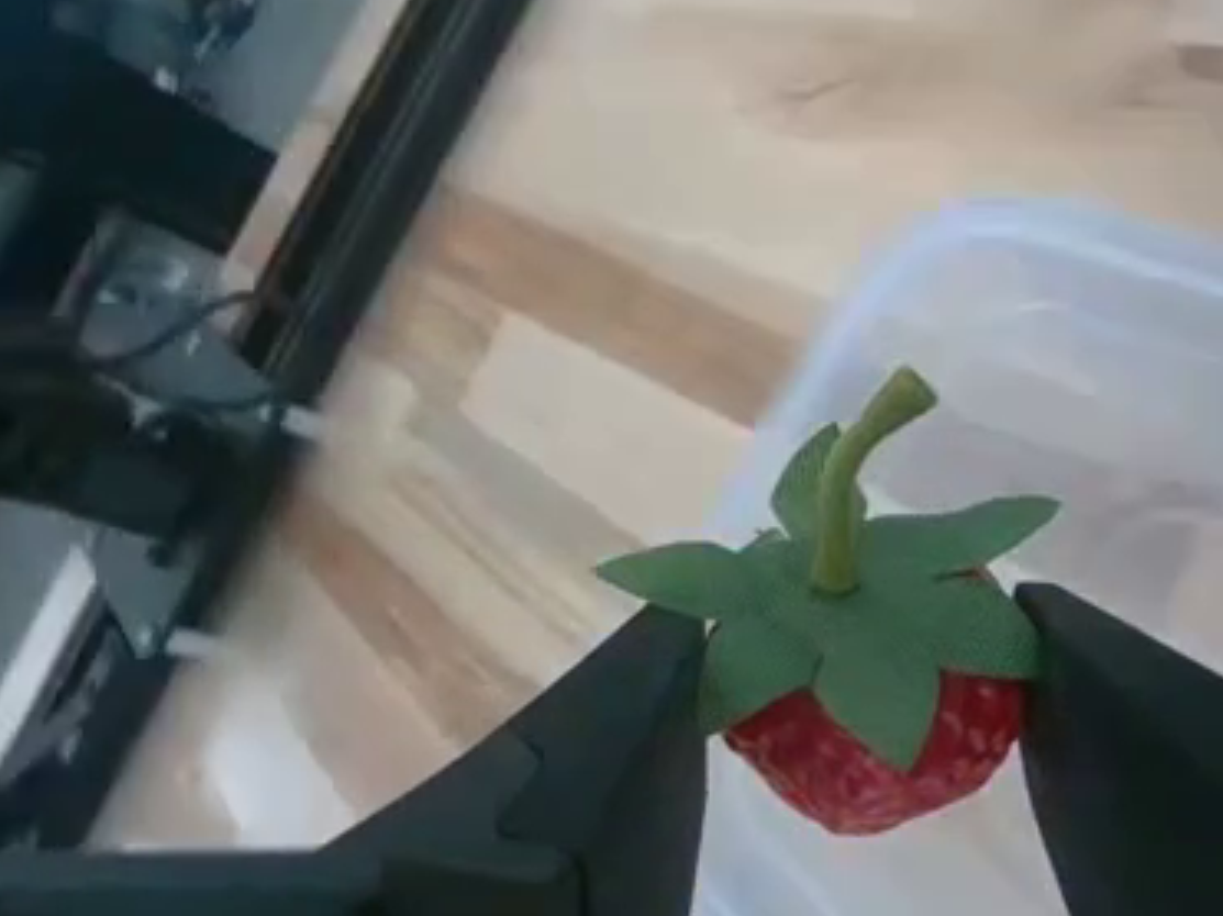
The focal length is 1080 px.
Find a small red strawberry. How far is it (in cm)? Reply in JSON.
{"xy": [875, 647], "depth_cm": 9.6}
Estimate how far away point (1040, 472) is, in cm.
24.4
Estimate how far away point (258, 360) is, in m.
0.475
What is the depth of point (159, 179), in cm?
77.8
